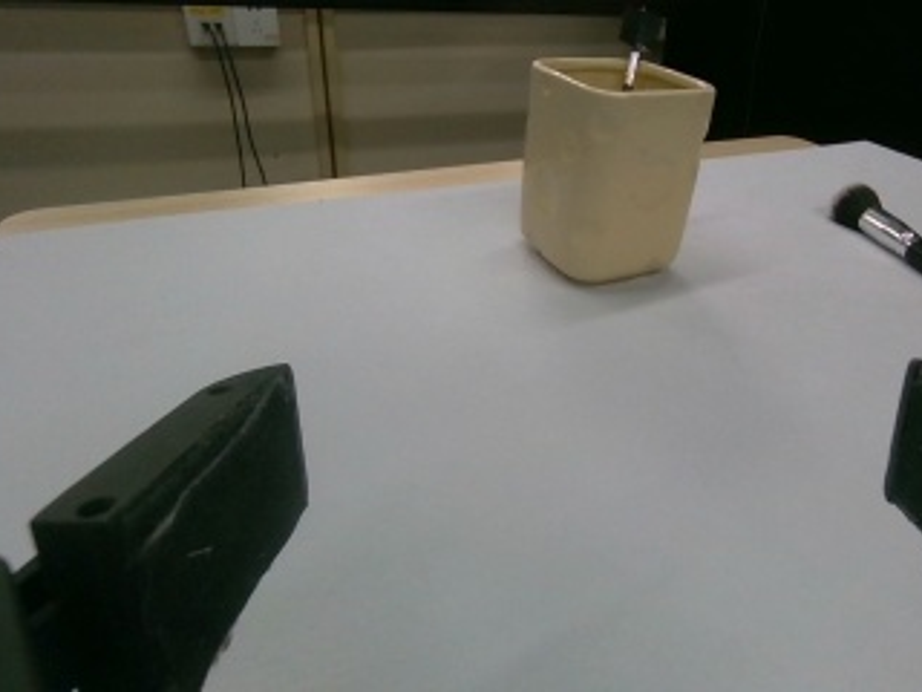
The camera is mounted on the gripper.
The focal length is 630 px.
Edge to edge, how wide is the cup? Measure in millimeters. No need to be exact. Use a full sentence. Edge to edge, the cup spans 96 mm.
